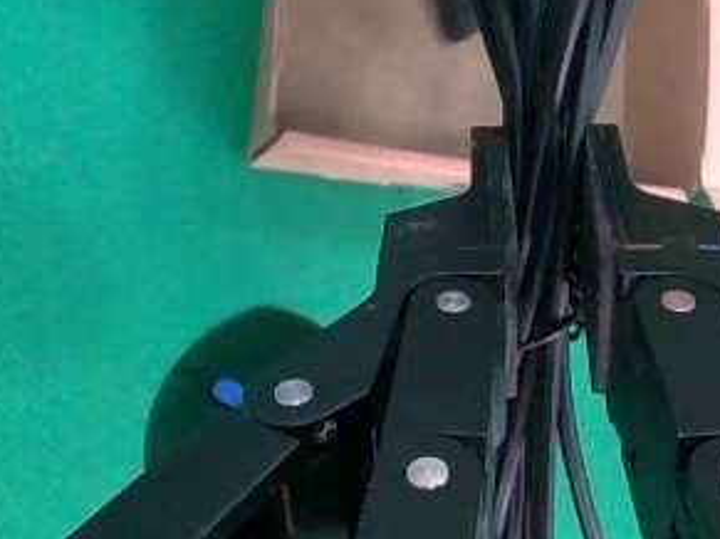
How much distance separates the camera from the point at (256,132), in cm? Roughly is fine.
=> 44
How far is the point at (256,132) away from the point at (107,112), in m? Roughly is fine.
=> 0.06
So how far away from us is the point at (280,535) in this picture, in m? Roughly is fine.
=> 0.10
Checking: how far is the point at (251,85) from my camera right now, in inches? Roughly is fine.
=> 17
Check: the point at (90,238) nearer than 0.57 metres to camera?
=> yes
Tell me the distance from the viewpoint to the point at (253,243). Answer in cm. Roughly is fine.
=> 44
